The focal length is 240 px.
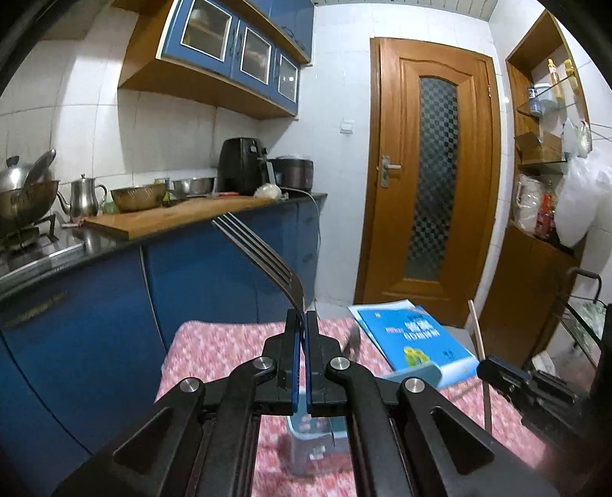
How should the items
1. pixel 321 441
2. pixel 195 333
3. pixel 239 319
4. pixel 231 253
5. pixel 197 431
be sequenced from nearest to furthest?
pixel 197 431
pixel 321 441
pixel 195 333
pixel 231 253
pixel 239 319

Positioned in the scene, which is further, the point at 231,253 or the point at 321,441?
the point at 231,253

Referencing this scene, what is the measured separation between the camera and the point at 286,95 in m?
1.249

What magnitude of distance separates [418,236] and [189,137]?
1.410 meters

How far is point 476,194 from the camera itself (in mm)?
1163

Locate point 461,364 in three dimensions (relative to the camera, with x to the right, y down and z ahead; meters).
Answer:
(0.311, 0.227, 0.357)

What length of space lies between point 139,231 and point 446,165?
4.858 feet

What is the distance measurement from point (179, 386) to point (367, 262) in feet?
4.809

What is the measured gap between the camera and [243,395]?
63mm

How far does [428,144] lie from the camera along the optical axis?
3.844 ft

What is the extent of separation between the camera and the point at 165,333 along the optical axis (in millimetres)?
515

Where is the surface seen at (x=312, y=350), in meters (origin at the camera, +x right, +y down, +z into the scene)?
(0.003, 0.039, 0.086)

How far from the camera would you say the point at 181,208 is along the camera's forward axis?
61.8 centimetres

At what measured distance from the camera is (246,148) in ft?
3.381

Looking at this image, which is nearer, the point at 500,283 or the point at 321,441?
the point at 321,441

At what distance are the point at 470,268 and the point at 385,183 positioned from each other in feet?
2.594

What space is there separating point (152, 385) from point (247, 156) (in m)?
0.999

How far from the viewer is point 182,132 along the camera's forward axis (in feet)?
3.194

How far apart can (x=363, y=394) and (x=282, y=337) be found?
0.045 metres

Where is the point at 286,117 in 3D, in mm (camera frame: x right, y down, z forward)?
(-138, -918, 1484)

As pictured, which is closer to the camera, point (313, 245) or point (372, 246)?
point (372, 246)

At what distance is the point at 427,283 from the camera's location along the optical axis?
138.9 cm

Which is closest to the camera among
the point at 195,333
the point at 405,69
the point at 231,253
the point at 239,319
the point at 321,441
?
the point at 321,441
